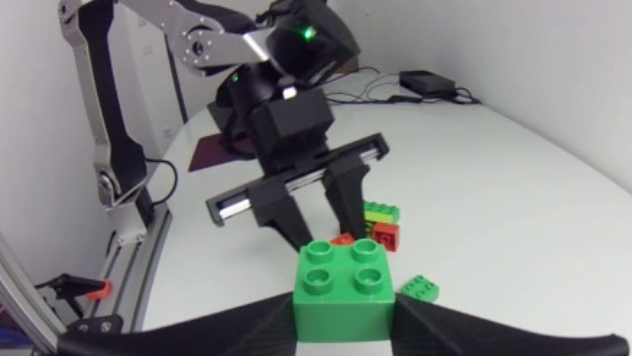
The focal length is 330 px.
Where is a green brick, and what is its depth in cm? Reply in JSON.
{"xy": [343, 288], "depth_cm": 10.3}
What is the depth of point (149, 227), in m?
0.460
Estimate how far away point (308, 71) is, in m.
0.239
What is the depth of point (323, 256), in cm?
11.2
